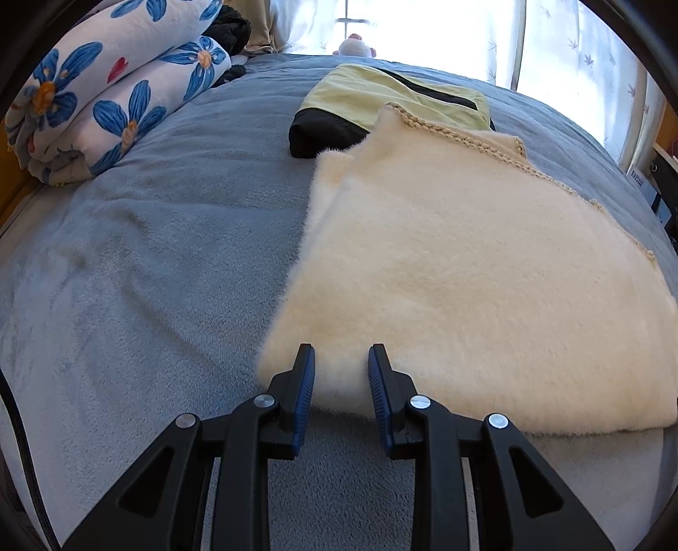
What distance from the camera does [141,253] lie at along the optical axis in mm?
184

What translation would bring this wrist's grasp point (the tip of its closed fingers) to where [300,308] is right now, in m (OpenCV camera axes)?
(-0.020, -0.024, 0.010)

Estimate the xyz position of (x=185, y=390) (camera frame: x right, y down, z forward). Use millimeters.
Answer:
(-89, 60, 125)

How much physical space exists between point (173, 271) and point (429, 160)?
0.804 feet

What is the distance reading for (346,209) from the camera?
17.9 centimetres

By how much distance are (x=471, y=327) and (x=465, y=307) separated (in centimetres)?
1.3

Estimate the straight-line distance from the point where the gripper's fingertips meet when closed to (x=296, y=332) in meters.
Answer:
0.025

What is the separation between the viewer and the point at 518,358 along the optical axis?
0.386 feet

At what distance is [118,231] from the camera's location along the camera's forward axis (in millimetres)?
204

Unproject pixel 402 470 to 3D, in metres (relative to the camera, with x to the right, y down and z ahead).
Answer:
(0.032, 0.089, 0.102)

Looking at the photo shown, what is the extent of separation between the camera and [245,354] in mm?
140

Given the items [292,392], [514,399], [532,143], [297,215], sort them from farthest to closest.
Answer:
[532,143] > [297,215] > [514,399] > [292,392]

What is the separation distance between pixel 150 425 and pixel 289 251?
153 millimetres

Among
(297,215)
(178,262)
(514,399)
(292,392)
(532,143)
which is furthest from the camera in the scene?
(532,143)

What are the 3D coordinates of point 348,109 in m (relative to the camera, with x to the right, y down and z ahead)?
(0.013, -0.223, 0.273)

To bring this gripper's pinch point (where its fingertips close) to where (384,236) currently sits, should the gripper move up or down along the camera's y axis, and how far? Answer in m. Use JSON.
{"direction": "up", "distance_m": 0.069}

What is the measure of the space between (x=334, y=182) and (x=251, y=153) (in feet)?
0.527

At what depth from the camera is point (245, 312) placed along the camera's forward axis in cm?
15.6

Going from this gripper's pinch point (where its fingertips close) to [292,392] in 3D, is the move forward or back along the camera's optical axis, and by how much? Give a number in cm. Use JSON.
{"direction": "back", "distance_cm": 4.9}

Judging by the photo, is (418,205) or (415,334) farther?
(418,205)

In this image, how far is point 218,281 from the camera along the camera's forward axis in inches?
6.70

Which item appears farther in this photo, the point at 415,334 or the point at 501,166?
the point at 501,166

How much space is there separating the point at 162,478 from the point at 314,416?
8.4 cm

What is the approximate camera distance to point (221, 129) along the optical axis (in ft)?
1.115

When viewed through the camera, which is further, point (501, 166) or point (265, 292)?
point (501, 166)

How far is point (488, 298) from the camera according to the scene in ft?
0.461

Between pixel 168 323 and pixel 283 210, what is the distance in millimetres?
133
